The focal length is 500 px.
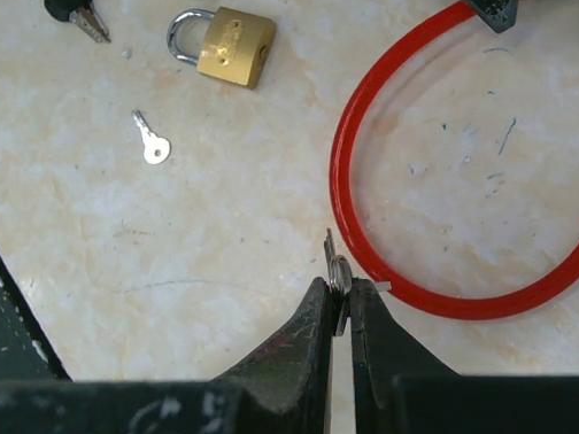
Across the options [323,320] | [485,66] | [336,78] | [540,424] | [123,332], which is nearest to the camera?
[540,424]

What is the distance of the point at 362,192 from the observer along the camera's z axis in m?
0.316

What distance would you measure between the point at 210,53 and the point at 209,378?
214mm

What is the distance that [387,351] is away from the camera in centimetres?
8.7

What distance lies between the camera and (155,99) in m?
0.369

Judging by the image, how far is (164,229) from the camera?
0.356 m

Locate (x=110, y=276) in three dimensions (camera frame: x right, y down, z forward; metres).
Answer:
(-0.122, 0.041, 0.365)

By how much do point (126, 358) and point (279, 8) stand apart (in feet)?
0.857

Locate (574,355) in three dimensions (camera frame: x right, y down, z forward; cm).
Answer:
(16.5, 8.1, 26.7)

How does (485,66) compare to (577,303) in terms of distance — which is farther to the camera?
(485,66)

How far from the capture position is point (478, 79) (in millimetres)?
300

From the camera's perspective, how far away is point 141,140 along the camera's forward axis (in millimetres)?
369

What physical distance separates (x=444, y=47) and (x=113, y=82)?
0.236 metres

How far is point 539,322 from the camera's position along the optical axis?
0.275 m

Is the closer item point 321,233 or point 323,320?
point 323,320

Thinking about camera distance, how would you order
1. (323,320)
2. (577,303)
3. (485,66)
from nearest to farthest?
(323,320) < (577,303) < (485,66)

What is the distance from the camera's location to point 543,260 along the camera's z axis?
27.8 cm

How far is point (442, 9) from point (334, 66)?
0.259 feet

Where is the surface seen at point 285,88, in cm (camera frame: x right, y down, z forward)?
(-0.2, -8.6, 33.9)

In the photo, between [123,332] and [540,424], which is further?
[123,332]

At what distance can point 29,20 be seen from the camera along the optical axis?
409 mm

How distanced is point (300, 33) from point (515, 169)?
169mm

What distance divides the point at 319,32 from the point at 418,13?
0.067 meters
